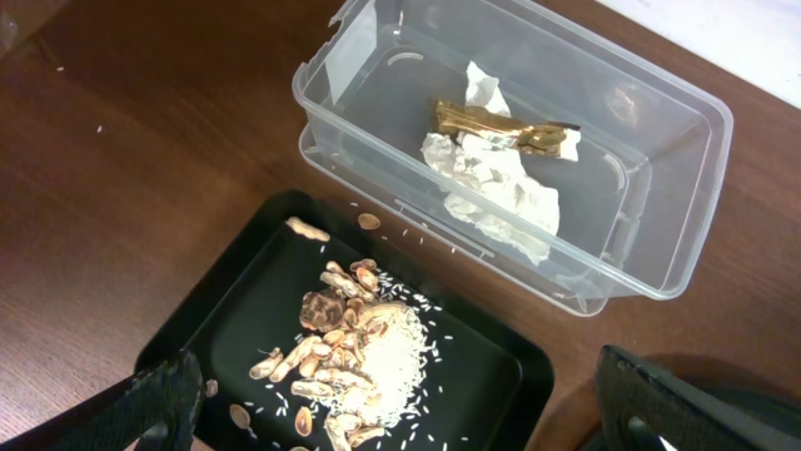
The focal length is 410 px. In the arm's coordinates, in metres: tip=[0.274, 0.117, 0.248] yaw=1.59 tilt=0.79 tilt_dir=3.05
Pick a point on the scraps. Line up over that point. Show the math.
Scraps: at (363, 357)
Going straight down, the gripper lands at: (367, 366)
Error right in the picture ~ -0.003 m
Error up in the picture ~ 0.007 m
Picture right, in the arm's axes = (cos(yaw), sin(yaw)) = (cos(1.59), sin(1.59)) = (-0.019, 1.000)
Picture up, in the arm's axes = (-sin(yaw), cos(yaw)) = (-1.000, -0.019)
Move = error right * picture right + error up * picture up = -0.003 * (-0.019, 1.000) + 0.007 * (-1.000, -0.019) = (-0.007, -0.003) m
Target = tip + move = (0.274, 0.117) + (-0.007, -0.003) = (0.267, 0.114) m
Distance to move = sqrt((-0.007)**2 + (-0.003)**2) = 0.008 m
Lined up before moving (within 0.02 m)? 0.008 < 0.02, so yes
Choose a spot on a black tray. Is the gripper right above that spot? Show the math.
Black tray: at (225, 288)
Going straight down, the gripper lands at: (367, 366)
Error right in the picture ~ -0.118 m
Error up in the picture ~ 0.060 m
Picture right, in the arm's axes = (cos(yaw), sin(yaw)) = (cos(1.59), sin(1.59)) = (-0.019, 1.000)
Picture up, in the arm's axes = (-sin(yaw), cos(yaw)) = (-1.000, -0.019)
Move = error right * picture right + error up * picture up = -0.118 * (-0.019, 1.000) + 0.060 * (-1.000, -0.019) = (-0.058, -0.119) m
Target = tip + move = (0.274, 0.117) + (-0.058, -0.119) = (0.216, -0.002) m
Distance to move = sqrt((-0.058)**2 + (-0.119)**2) = 0.132 m
Lined up (within 0.02 m)? 0.132 >= 0.02, so no
